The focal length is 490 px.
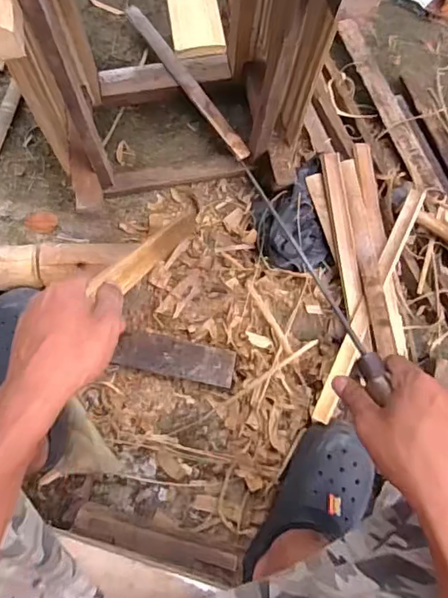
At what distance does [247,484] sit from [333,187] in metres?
0.474

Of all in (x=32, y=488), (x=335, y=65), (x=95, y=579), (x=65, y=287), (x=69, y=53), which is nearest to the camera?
(x=65, y=287)

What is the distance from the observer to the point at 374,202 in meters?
0.823

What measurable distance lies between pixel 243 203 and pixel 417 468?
0.558m

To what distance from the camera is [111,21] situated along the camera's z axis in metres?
0.915

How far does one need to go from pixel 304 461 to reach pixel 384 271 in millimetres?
309

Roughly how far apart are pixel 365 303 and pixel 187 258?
0.952ft

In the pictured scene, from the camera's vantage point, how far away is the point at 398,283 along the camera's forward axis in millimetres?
838

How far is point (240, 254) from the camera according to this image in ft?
2.709

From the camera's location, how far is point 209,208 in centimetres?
84.3

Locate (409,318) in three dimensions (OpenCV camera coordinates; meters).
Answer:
(0.294, 0.025, 0.831)

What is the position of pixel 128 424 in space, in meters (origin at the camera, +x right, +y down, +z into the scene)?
(-0.155, 0.194, 0.809)

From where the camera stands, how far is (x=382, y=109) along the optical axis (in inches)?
33.91

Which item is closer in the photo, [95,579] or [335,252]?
[95,579]

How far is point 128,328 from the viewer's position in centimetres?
81.1

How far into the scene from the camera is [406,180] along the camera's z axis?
0.843 meters

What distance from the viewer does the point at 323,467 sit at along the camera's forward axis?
76.0cm

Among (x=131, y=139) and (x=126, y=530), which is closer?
(x=126, y=530)

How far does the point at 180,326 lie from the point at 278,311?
16.4 centimetres

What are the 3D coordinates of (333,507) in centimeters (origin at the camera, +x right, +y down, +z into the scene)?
(14.3, 27.5, 73.1)

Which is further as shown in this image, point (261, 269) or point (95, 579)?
point (261, 269)

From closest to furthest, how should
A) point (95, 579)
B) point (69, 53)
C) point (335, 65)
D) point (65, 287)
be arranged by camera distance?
1. point (65, 287)
2. point (95, 579)
3. point (69, 53)
4. point (335, 65)

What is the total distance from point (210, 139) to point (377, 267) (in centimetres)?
36.6
